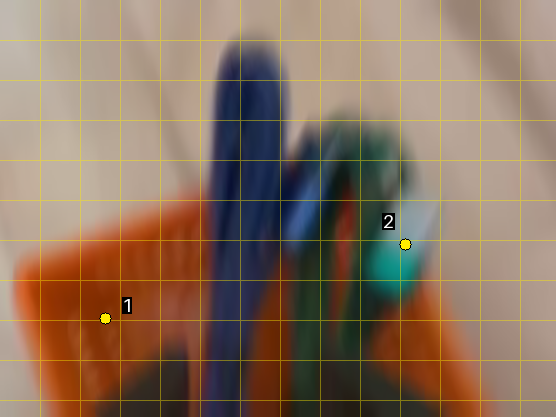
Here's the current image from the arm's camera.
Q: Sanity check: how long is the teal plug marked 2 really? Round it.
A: approximately 3 centimeters
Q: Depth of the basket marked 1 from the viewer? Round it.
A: approximately 20 centimeters
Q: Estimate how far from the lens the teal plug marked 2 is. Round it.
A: approximately 14 centimeters
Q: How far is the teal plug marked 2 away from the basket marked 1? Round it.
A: approximately 11 centimeters
